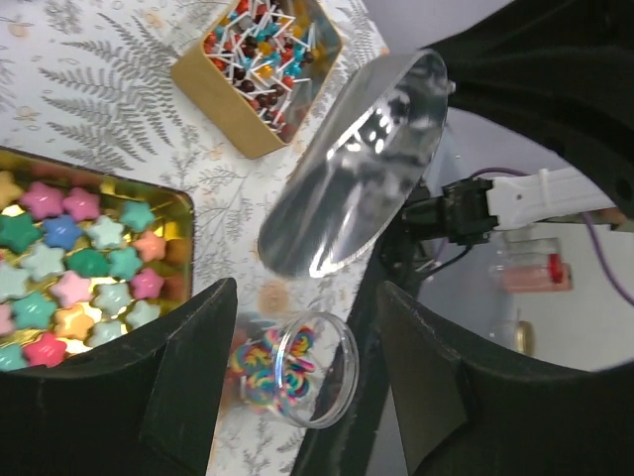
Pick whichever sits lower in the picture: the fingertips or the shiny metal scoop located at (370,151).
the fingertips
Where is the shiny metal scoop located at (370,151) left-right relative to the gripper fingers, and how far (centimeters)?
2.7 cm to the right
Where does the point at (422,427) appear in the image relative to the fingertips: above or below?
below
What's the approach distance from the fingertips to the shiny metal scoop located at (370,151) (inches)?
approx. 2.0 in
